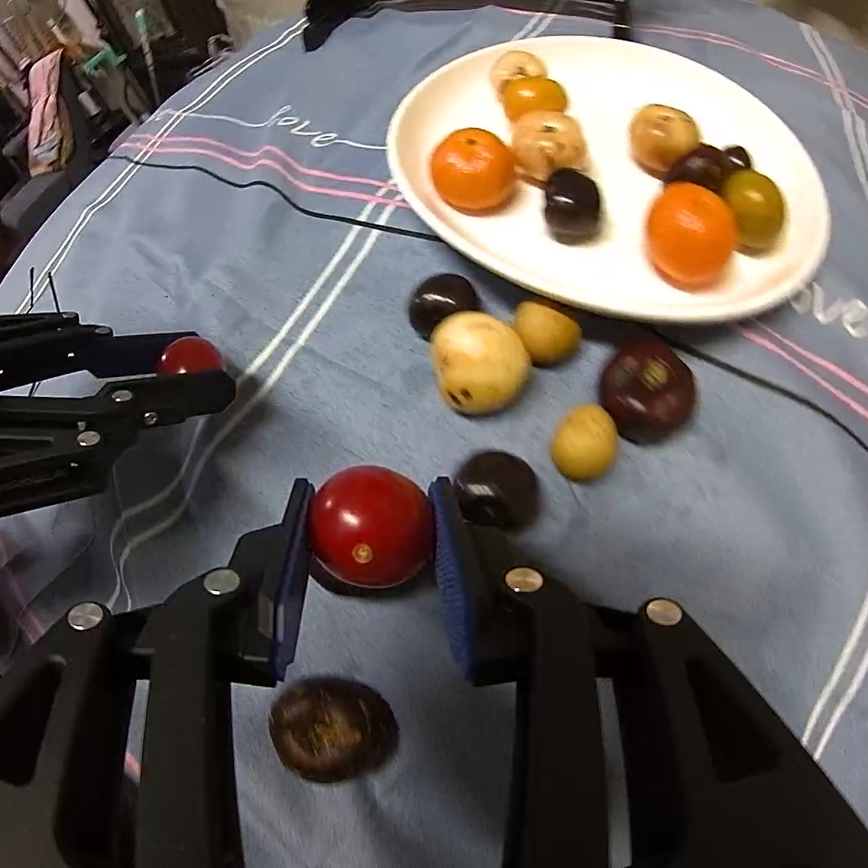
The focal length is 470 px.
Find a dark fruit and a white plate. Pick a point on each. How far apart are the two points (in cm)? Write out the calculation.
Dark fruit: pixel (438, 296), depth ≈ 20.0 cm
White plate: pixel (608, 275), depth ≈ 19.6 cm
Difference in the image plane ≈ 8.2 cm
Depth difference = 20.0 - 19.6 = 0.4 cm
Total distance = √(difference in the image plane² + depth difference²) = √(8.2² + 0.4²) = 8.2 cm
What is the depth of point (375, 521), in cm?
9.9
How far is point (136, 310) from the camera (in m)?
0.284
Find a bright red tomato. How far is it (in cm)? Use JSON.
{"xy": [370, 517], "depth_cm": 10.0}
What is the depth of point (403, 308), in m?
0.228
